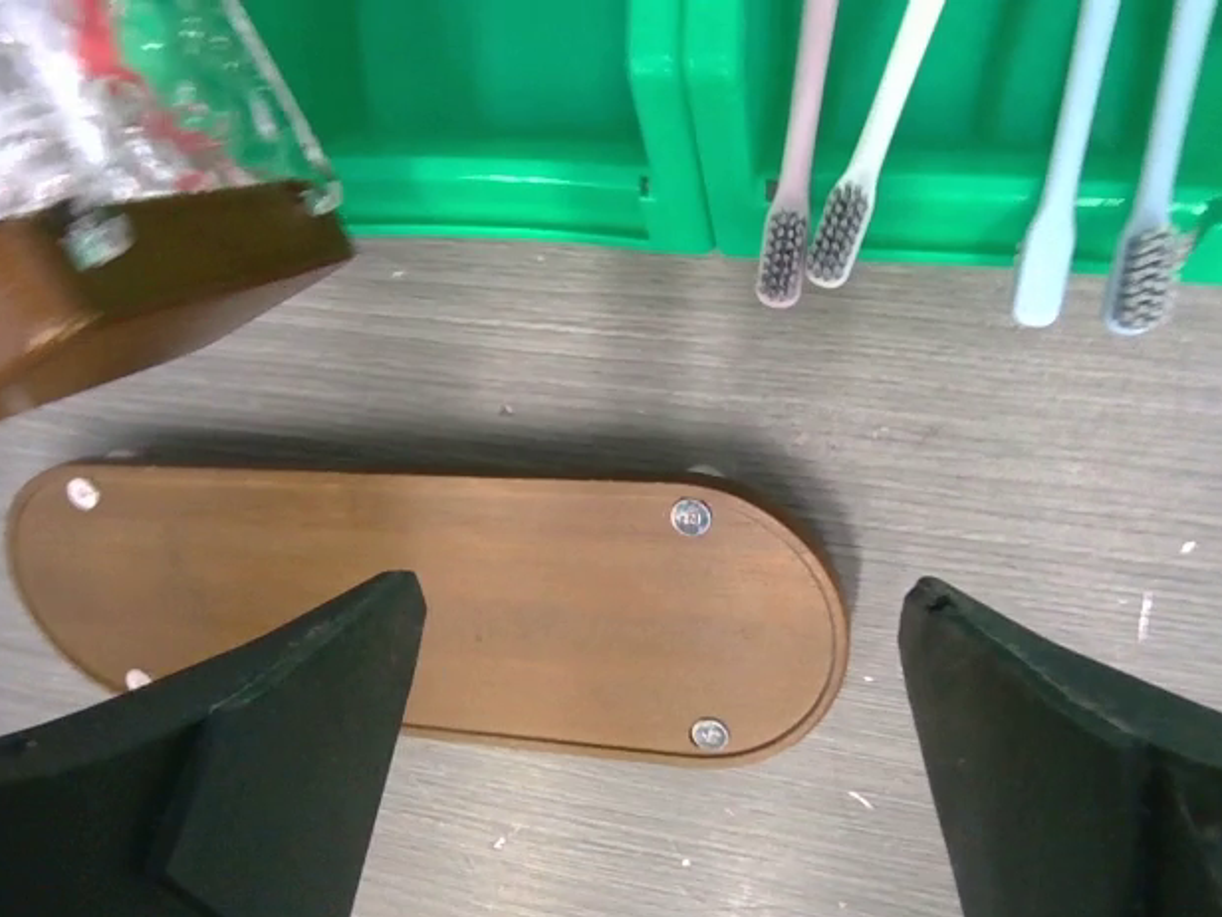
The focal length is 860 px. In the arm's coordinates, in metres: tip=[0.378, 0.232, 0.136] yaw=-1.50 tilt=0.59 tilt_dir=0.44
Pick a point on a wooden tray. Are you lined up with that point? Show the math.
Wooden tray: pixel (619, 630)
Going straight down, the gripper lands at: (752, 420)
Gap right in the picture: about -0.037 m
Gap up in the picture: about -0.064 m
Picture right, in the arm's axes = (cos(yaw), sin(yaw)) = (cos(-1.50), sin(-1.50)) = (0.071, -0.997)
Picture up, in the arm's axes = (-sin(yaw), cos(yaw)) = (0.997, 0.071)
Move = gap right * picture right + gap up * picture up = -0.037 * (0.071, -0.997) + (-0.064) * (0.997, 0.071) = (-0.066, 0.032) m
New position = tip + move = (0.378, 0.232) + (-0.066, 0.032) = (0.312, 0.264) m
Length of the move = sqrt((-0.066)^2 + 0.032^2) = 0.073 m
Lined up (within 0.02 m)? 0.073 >= 0.02, so no
